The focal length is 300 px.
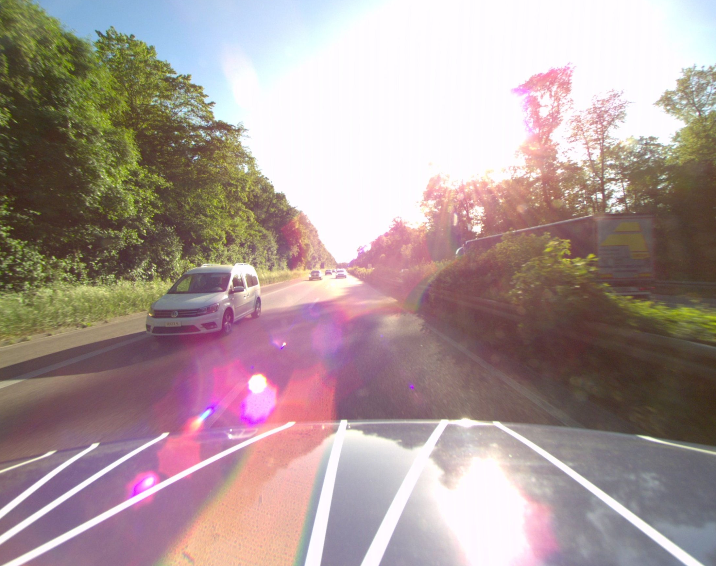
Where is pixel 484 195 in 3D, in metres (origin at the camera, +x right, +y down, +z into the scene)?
(24.45, -17.11, 59.02)

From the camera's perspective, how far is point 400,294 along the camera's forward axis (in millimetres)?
16688

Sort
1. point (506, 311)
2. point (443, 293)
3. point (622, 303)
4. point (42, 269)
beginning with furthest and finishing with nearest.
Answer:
point (42, 269) → point (443, 293) → point (506, 311) → point (622, 303)

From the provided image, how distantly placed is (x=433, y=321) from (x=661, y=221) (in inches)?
390

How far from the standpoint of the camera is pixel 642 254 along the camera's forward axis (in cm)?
1155

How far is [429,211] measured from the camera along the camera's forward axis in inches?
2818

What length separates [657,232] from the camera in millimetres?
11609

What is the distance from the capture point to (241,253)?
1365 inches

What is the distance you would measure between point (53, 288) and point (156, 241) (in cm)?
842

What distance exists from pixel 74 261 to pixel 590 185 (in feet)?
218

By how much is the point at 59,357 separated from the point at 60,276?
27.6 ft

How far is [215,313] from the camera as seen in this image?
6.88 m

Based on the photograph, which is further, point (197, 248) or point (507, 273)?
point (197, 248)

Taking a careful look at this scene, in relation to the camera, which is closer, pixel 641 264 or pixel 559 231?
pixel 641 264

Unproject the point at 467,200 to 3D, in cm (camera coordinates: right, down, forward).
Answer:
(2108, -1611, 5873)

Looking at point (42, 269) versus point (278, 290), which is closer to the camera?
point (42, 269)

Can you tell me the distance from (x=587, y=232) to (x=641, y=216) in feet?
7.90

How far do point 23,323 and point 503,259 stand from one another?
13264 millimetres

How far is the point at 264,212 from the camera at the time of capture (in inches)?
2163

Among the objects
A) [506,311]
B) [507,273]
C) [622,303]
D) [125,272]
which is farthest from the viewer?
[125,272]

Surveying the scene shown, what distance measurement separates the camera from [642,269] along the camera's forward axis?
11.6 metres

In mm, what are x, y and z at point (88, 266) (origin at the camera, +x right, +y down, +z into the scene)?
(-12910, -799, 13556)

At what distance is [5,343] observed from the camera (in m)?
6.82
